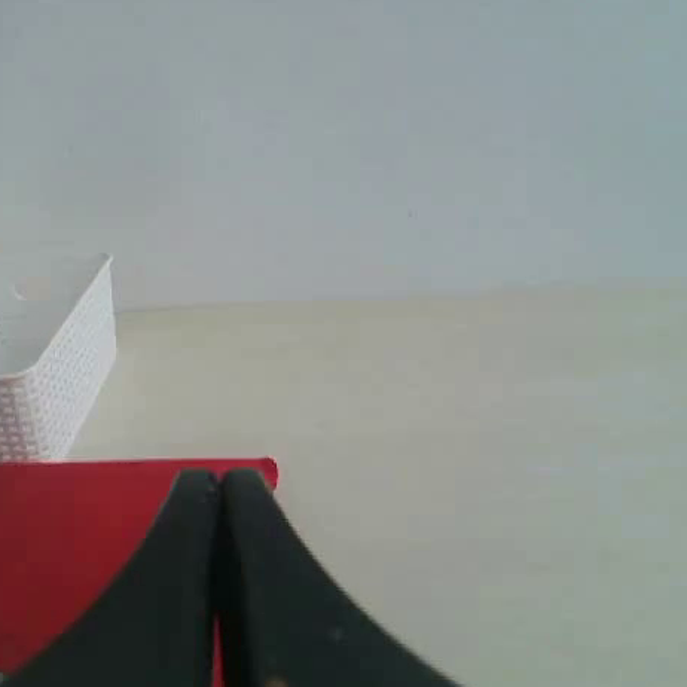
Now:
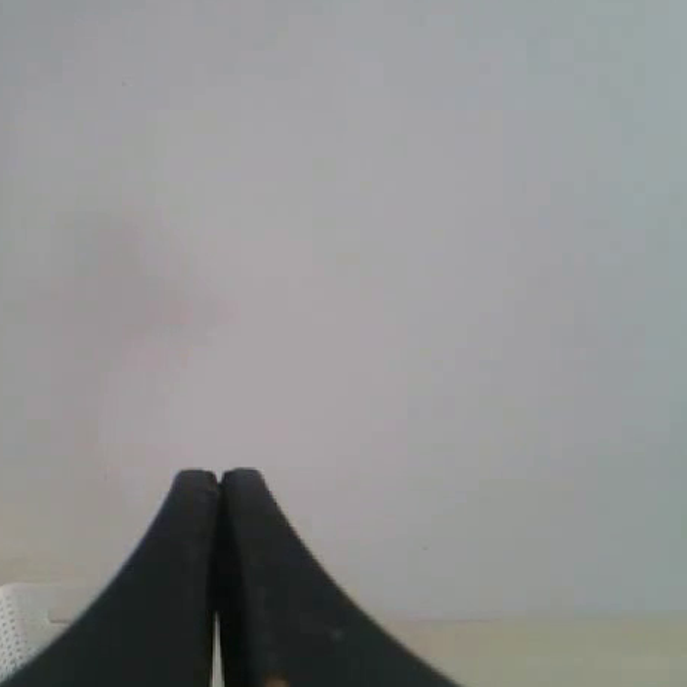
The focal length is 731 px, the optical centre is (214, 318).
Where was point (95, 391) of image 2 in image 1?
[53, 45]
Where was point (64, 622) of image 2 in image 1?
[33, 295]
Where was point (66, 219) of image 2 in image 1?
out of view
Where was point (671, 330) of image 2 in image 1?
out of view
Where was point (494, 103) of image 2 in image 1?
out of view
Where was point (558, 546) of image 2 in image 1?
[549, 210]
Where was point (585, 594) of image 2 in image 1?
[573, 263]
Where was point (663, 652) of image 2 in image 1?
[651, 310]
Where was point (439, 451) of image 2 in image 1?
[430, 103]
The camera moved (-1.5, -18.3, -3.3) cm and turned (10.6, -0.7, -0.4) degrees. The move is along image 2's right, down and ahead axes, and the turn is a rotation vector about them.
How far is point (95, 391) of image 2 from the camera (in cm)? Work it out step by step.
Same point in image 1: (53, 45)
Lens distortion: small
With the camera's turn undone = (53, 45) rotated by (-10.6, 0.7, 0.4) degrees = (71, 190)
Disparity in y = 190 - 391 = -201 px
Pixels from centre = 190 - 318 = -128 px
Depth = (focal length · move down - pixels from centre · move ahead) / disparity = (731 · (-18.3) - (-128) · (-3.3)) / (-201) = (-13377.3 - 422.4) / (-201) = -13799.7 / (-201) = 68.7 cm
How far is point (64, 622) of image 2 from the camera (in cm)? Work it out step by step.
Same point in image 1: (33, 295)
Lens distortion: small
With the camera's turn undone = (33, 295) rotated by (-10.6, 0.7, 0.4) degrees = (40, 430)
Disparity in y = 430 - 622 = -192 px
Pixels from centre = 430 - 318 = 112 px
Depth = (focal length · move down - pixels from centre · move ahead) / disparity = (731 · (-18.3) - 112 · (-3.3)) / (-192) = (-13377.3 - (-369.6)) / (-192) = -13007.7 / (-192) = 67.7 cm
